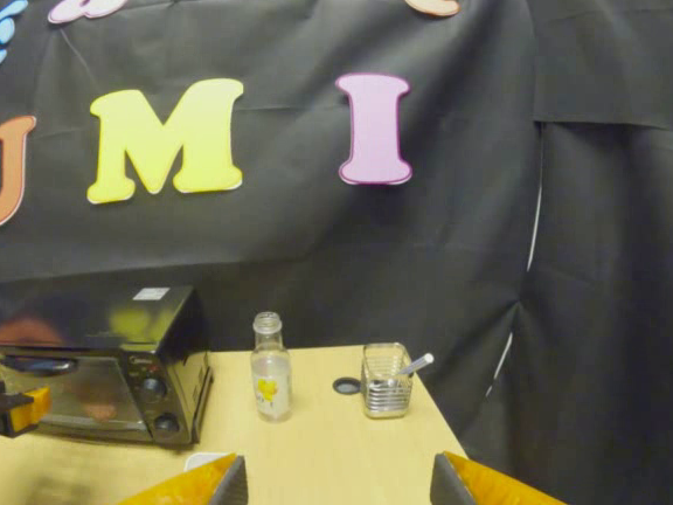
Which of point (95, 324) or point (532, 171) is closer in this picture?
point (95, 324)

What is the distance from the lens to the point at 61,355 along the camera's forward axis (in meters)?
0.374

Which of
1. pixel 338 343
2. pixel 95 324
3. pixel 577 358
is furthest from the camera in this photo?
pixel 338 343

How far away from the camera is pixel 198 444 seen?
439mm

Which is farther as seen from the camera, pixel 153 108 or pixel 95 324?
pixel 153 108

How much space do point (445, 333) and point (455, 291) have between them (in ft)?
0.423

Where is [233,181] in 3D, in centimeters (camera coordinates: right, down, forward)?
(-22.0, -18.0, 77.9)

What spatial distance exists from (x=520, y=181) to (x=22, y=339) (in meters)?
1.054

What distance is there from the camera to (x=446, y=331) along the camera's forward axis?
0.910 metres

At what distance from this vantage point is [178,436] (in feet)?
1.346

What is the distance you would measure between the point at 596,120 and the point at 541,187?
0.891 ft

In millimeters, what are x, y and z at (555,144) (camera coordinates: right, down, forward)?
(506, -315, 742)

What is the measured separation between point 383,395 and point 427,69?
2.578 feet

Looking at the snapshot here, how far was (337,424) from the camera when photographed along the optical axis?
0.505m

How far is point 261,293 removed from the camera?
2.717 feet

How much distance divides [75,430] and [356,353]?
557mm

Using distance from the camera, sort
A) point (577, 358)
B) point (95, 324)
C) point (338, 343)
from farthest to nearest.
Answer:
point (338, 343) → point (577, 358) → point (95, 324)

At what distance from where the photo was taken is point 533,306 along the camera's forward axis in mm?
842

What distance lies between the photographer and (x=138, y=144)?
72.5 centimetres

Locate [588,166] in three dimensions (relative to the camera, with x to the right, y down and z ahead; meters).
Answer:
(0.530, -0.238, 0.653)

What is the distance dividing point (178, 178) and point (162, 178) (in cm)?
3.5

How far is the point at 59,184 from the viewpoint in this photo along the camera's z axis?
0.668m

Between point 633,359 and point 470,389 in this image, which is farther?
point 470,389
